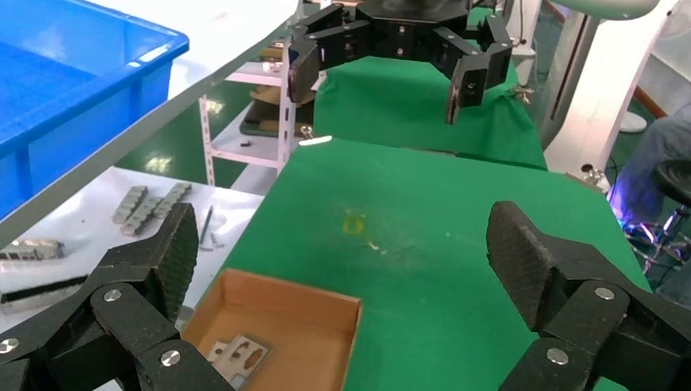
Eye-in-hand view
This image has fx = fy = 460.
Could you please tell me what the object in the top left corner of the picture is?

A blue plastic bin

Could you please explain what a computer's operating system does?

An operating system manages the computer's hardware and lets other programs run on it.

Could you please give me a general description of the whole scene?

This looks like a robot workspace with a green-covered table in the middle and black gripper jaws reaching in from both lower corners. Another black gripper hangs over the far end of the table. An open brown box with metal parts, a blue bin and some shelving are on the left, while part of a seated person is visible on the right.

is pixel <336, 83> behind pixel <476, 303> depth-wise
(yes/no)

yes

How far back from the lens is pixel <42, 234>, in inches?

approx. 32.2 inches

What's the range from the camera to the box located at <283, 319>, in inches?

approx. 23.2 inches

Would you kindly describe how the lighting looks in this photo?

The scene is brightly lit overall, with the white surface near the top left looking washed out.

